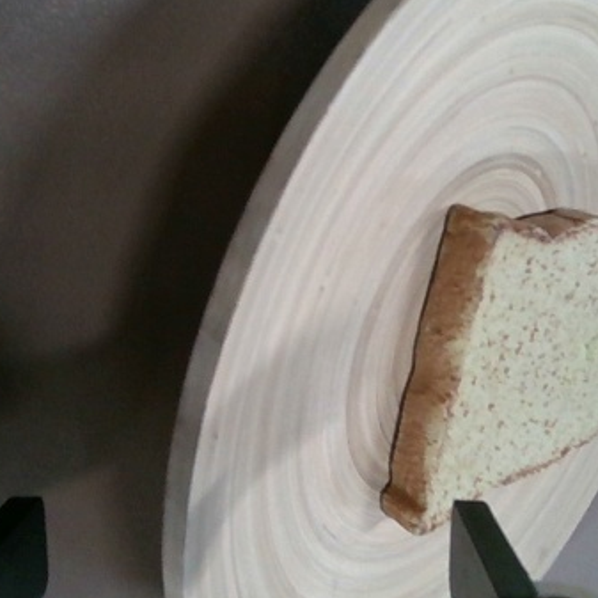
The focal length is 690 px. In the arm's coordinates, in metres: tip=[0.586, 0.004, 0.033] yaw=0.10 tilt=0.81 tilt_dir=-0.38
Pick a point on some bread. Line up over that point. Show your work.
Bread: at (536, 307)
Spot straight below the gripper: (227, 523)
Offset right in the image ≈ 0.142 m
Offset up in the image ≈ 0.011 m
Image right, in the arm's axes = (cos(yaw), sin(yaw)) = (cos(0.10), sin(0.10)) = (0.995, 0.100)
Image up, in the arm's axes = (-sin(yaw), cos(yaw)) = (-0.100, 0.995)
Move = offset right × image right + offset up × image up = 0.142 × (0.995, 0.100) + 0.011 × (-0.100, 0.995) = (0.140, 0.025) m
Target = tip + move = (0.586, 0.004) + (0.140, 0.025) = (0.726, 0.029) m
Distance to move = √(0.140² + 0.025²) = 0.142 m
Already lined up (within 0.02 m)? 0.142 ≥ 0.02, so no
